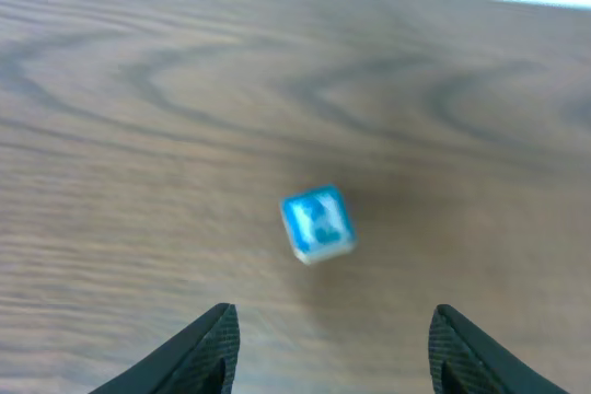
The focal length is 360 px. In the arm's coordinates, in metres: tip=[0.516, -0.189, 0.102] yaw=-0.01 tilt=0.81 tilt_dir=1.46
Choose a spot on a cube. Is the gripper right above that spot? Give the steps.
Cube: pixel (314, 212)
Going straight down, the gripper lands at: (308, 324)
Gap right in the image ~ 0.000 m
Gap up in the image ~ 0.054 m
Image right, in the arm's axes = (cos(yaw), sin(yaw)) = (cos(-0.01), sin(-0.01)) = (1.000, -0.010)
Image up, in the arm's axes = (-sin(yaw), cos(yaw)) = (0.010, 1.000)
Move = gap right * image right + gap up * image up = 0.000 * (1.000, -0.010) + 0.054 * (0.010, 1.000) = (0.001, 0.054) m
Target = tip + move = (0.516, -0.189) + (0.001, 0.054) = (0.517, -0.135) m
Distance to move = sqrt(0.001**2 + 0.054**2) = 0.054 m
Lined up (within 0.02 m)? 0.054 >= 0.02, so no
